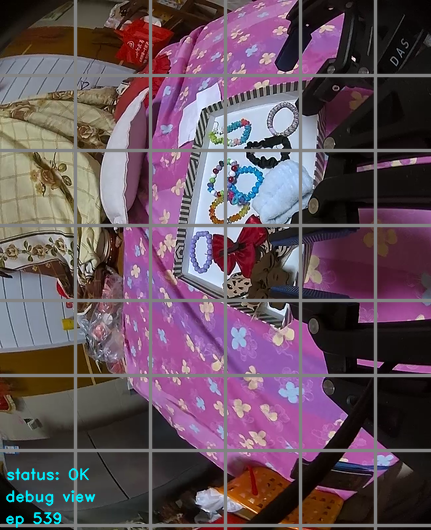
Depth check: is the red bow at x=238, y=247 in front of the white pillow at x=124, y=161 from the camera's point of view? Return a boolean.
True

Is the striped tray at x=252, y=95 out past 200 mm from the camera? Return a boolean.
True

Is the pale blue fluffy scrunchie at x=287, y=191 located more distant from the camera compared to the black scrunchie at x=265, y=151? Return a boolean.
False

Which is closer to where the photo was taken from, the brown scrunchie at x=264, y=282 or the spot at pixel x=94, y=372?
The brown scrunchie at x=264, y=282

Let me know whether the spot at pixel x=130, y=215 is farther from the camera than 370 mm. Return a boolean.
True

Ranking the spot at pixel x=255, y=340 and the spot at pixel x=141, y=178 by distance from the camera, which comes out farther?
The spot at pixel x=141, y=178

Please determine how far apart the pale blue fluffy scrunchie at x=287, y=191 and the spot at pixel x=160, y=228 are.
313 mm

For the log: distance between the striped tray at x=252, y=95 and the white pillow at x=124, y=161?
339 mm

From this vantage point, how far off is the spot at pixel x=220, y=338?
344 mm

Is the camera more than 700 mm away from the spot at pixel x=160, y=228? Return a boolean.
False

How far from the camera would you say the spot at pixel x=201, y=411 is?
405 mm

